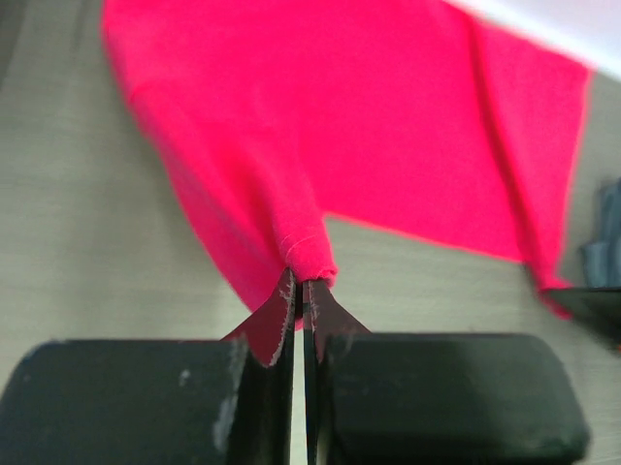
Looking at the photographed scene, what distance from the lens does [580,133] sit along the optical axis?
514 mm

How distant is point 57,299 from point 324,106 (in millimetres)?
269

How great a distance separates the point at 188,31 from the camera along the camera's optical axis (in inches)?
12.21

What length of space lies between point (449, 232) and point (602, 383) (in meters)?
0.274

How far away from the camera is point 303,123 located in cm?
34.7

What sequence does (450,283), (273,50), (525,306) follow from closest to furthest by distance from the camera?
1. (273,50)
2. (450,283)
3. (525,306)

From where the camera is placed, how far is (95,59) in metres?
0.292

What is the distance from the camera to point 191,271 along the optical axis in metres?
0.292

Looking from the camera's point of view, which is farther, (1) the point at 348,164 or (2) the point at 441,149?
(2) the point at 441,149

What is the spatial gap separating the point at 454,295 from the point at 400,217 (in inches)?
3.88

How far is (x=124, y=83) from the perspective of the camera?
288mm

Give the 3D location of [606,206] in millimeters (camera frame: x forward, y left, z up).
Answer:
(490, -385, 36)

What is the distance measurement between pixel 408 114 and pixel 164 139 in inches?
9.84

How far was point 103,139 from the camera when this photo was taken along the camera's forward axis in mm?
284

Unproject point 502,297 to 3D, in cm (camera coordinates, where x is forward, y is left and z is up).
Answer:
(40.8, -20.6, -6.8)

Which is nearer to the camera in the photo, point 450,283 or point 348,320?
point 348,320

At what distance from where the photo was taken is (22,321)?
0.247m

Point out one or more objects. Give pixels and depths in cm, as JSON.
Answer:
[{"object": "cloth", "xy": [320, 145], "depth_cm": 35.1}]
